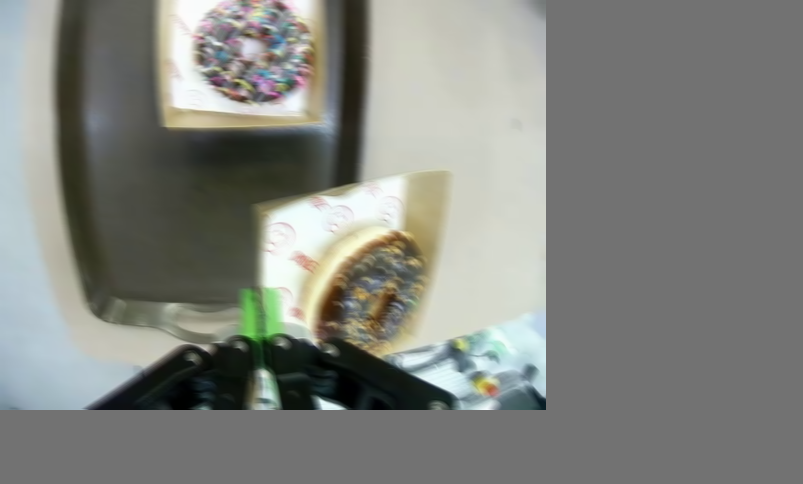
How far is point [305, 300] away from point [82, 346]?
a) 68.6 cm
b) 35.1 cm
b
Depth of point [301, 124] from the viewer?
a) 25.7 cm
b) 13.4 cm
a
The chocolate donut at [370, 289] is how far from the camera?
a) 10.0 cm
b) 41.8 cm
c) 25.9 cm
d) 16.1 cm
d
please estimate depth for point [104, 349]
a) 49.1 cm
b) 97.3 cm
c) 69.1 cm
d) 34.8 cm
d
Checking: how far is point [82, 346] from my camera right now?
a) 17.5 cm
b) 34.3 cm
b
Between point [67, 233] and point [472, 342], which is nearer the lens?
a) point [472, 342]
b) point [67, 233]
b
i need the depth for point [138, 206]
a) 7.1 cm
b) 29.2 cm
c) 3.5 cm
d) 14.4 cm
b
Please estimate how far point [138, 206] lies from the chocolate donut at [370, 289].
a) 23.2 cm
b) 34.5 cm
a
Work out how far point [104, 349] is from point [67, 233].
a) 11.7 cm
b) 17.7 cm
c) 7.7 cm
b
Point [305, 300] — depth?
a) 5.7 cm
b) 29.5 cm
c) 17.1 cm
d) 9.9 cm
c
